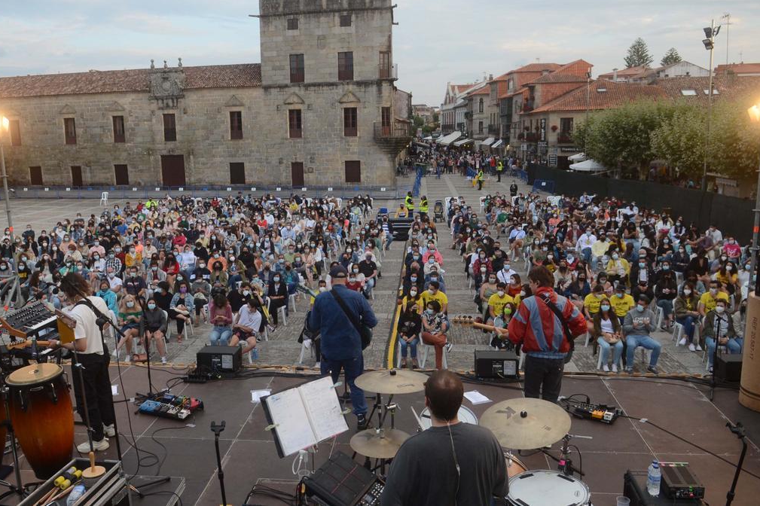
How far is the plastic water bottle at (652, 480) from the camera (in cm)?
482.8
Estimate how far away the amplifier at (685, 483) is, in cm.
475.0
